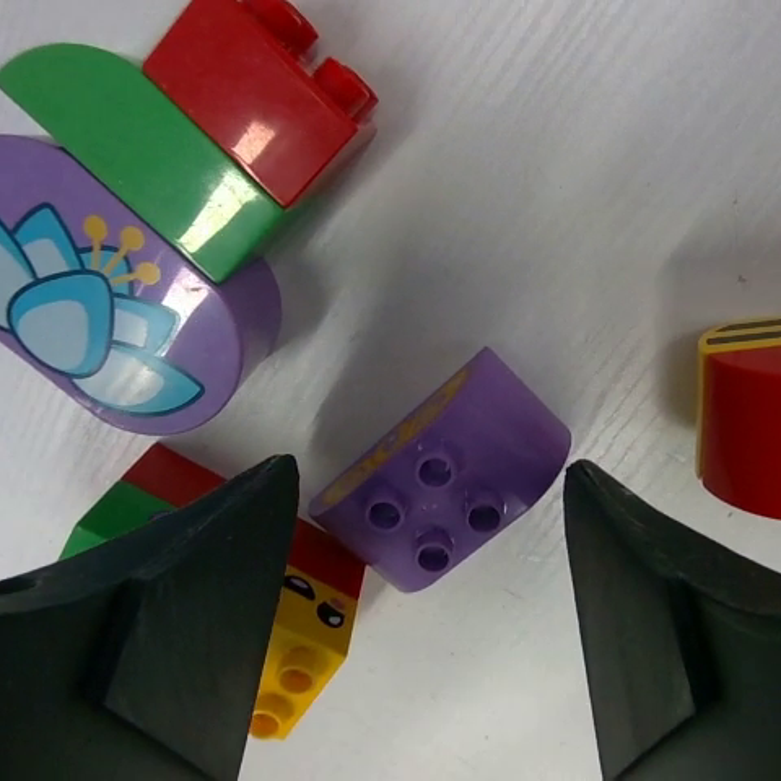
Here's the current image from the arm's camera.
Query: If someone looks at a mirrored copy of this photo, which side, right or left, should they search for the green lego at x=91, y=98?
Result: right
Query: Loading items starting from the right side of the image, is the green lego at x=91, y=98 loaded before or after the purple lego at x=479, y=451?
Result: after
